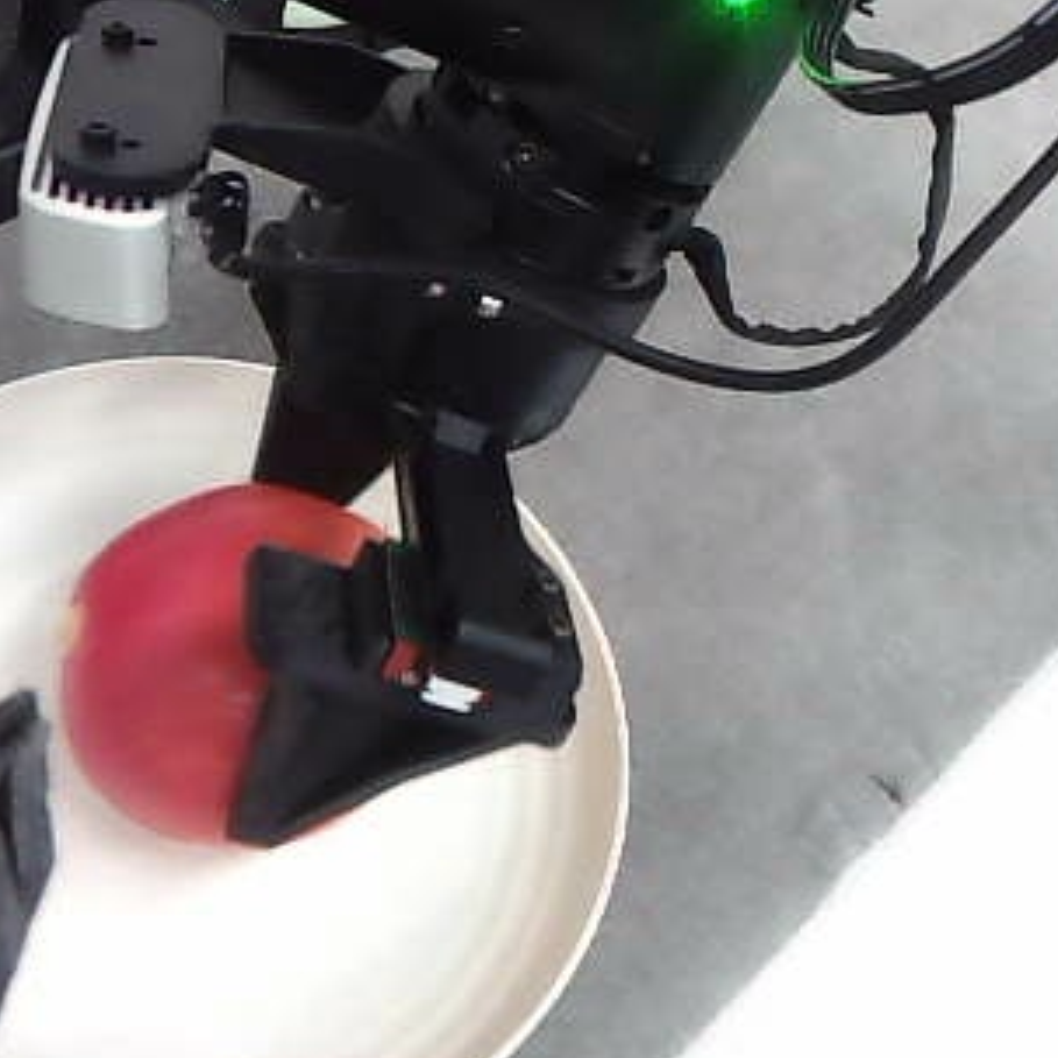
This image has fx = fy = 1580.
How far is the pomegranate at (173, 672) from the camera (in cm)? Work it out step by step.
Physical size ≈ 7.2 cm
Endpoints: (113, 800), (263, 485)
Size in the image = √((263 − 113)² + (800 − 485)²) = 349 px
Depth = focal length × physical size / size in the image = 1580 × 7.2 / 349 = 32.6 cm
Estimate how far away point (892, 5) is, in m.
0.68
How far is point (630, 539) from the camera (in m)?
0.46
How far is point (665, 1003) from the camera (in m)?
0.38
